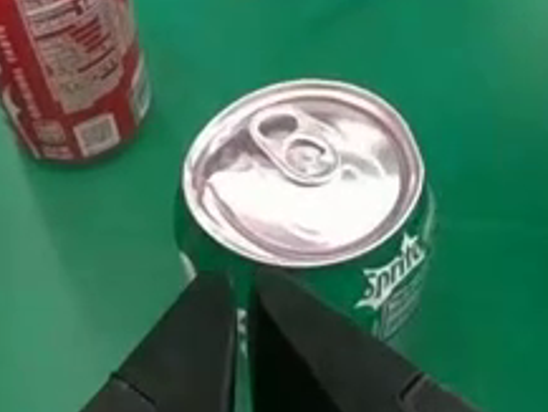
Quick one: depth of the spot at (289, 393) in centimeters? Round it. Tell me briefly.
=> 8 cm, roughly.
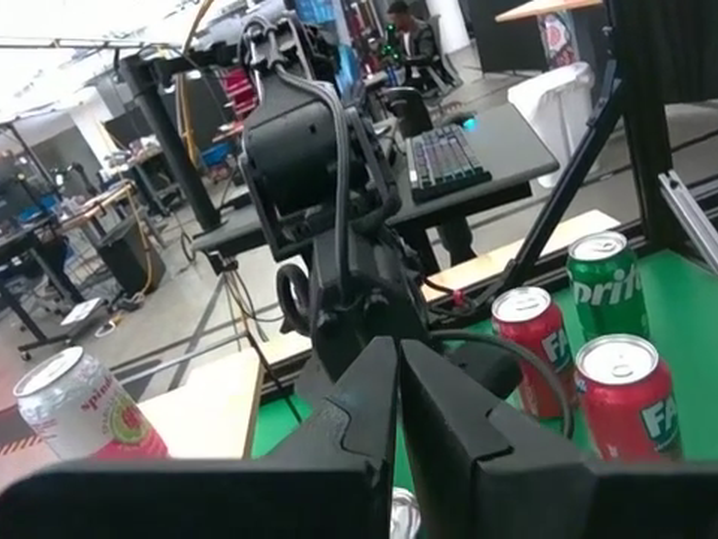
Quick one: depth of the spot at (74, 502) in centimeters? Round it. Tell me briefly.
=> 3 cm, roughly.
